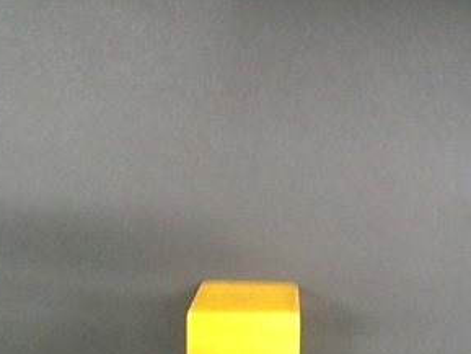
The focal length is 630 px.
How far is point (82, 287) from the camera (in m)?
0.323
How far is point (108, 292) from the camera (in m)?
0.324
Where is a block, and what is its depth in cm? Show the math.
Position in the image: (243, 351)
Edge pixels: (186, 351), (300, 351)
Size in pixels = 300 - 186 = 114 px
Real size: about 4.9 cm
Depth = focal length * real size / size in pixels = 630 * 4.9 / 114 = 27.1 cm
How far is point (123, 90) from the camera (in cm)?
31.2
